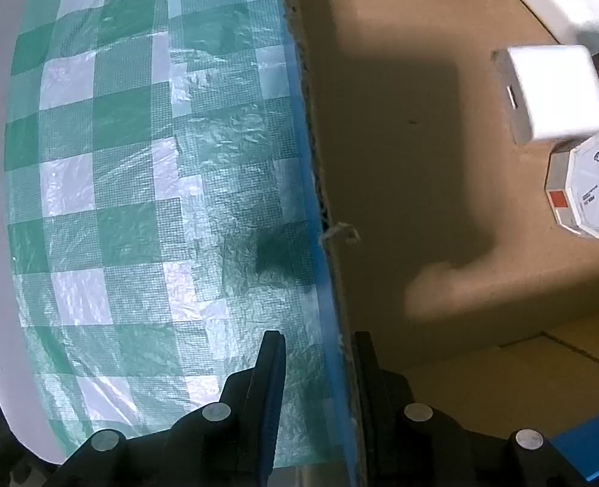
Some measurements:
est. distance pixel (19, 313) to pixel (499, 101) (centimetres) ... 29
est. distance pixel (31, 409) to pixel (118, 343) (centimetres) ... 10
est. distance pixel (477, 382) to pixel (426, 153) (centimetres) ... 11
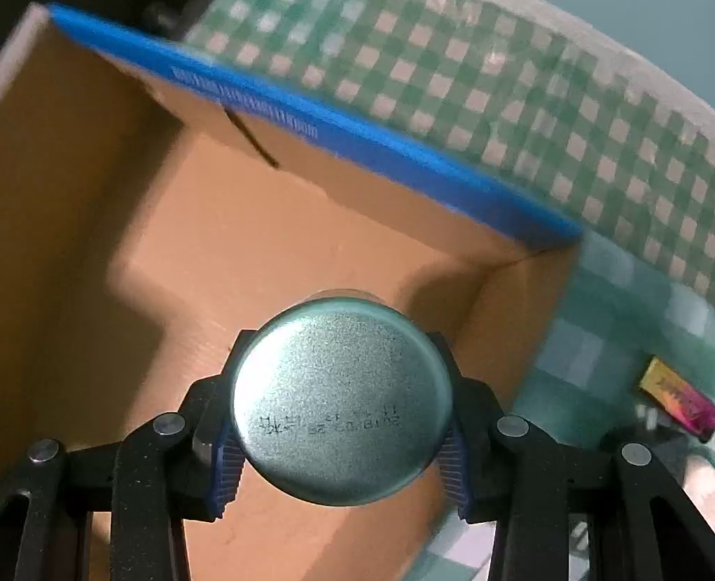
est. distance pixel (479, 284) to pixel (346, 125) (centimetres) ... 13
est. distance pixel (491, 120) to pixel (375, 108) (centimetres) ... 17
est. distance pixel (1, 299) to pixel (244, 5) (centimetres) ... 62
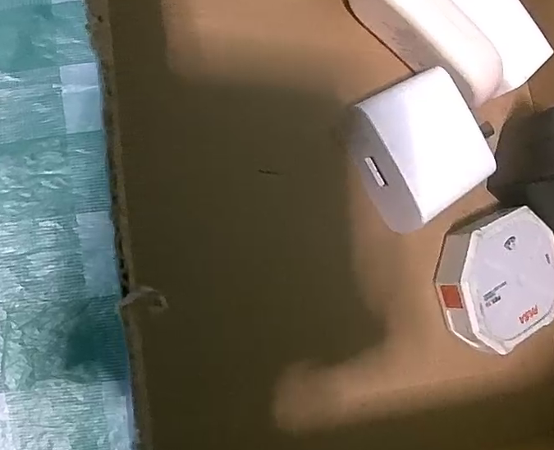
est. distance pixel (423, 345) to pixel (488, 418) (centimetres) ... 6
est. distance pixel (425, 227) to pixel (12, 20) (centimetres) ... 18
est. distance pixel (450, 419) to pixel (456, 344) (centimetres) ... 3
